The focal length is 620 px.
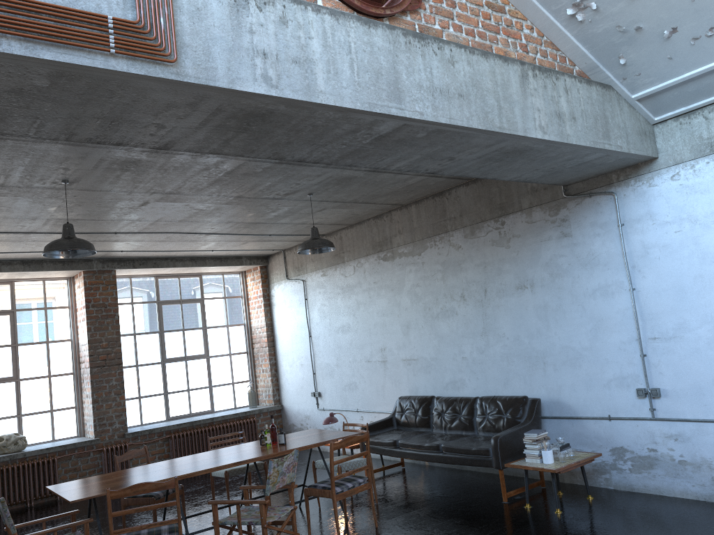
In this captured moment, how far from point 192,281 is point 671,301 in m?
9.23

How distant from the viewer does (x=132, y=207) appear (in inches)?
300

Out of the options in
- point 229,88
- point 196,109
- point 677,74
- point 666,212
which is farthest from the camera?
point 666,212

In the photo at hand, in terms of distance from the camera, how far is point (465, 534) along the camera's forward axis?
589cm

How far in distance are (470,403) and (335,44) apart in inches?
213

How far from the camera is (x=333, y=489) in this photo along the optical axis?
6106 mm

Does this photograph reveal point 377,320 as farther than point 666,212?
Yes

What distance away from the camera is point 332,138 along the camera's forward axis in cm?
449

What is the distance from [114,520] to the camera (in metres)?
8.06

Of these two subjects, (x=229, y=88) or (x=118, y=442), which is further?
(x=118, y=442)

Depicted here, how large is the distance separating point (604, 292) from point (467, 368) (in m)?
2.32

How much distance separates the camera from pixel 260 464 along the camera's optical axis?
7878 millimetres

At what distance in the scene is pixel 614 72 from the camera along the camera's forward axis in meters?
5.84

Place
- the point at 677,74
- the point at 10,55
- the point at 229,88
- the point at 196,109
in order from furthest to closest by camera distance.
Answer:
1. the point at 677,74
2. the point at 196,109
3. the point at 229,88
4. the point at 10,55

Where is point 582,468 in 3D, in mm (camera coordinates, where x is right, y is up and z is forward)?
(2396, -2137, 6569)

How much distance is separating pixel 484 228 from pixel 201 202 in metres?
3.67

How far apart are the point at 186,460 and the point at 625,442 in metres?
4.72

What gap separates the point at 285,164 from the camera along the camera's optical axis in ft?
21.6

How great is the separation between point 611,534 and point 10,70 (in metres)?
5.67

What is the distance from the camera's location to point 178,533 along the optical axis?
527 cm

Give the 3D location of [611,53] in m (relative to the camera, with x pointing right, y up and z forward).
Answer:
(2.32, 1.95, 5.64)

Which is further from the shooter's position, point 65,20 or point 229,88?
point 229,88

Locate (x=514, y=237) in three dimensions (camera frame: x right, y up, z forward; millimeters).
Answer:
(1985, 381, 7772)
